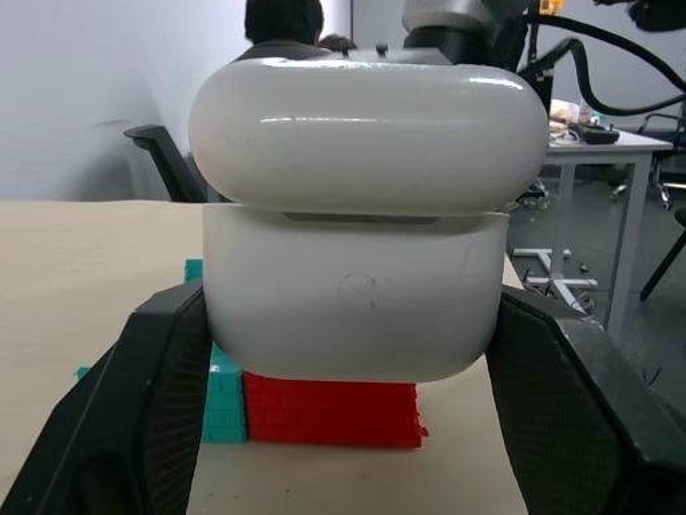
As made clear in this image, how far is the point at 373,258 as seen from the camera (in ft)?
0.27

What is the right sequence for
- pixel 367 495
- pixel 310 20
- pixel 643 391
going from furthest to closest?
1. pixel 310 20
2. pixel 367 495
3. pixel 643 391

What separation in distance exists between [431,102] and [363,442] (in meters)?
0.18

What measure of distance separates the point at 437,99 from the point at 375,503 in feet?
0.55

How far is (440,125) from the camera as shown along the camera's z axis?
0.242ft

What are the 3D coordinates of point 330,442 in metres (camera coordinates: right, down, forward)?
(-0.006, 0.080, 0.226)

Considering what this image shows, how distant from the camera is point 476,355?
87 millimetres

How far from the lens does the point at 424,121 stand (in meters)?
0.07

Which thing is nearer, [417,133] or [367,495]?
[417,133]

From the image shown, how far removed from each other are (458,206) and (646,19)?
0.33 m

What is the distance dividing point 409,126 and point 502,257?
0.090ft

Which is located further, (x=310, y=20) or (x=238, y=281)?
(x=310, y=20)

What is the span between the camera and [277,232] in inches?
3.21

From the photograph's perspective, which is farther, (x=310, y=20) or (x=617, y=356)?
(x=310, y=20)

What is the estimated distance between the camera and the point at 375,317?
8.2 centimetres

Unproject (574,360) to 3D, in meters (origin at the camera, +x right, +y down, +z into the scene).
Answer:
(0.030, 0.013, 0.070)

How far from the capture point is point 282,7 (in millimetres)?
1226

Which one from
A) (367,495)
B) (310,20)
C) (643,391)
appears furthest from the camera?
(310,20)

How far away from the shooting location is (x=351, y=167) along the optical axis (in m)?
0.07

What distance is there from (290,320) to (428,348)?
2.2 cm

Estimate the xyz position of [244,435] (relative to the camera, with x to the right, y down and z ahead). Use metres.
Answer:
(-0.044, 0.078, 0.226)

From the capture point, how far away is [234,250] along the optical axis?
0.271 ft
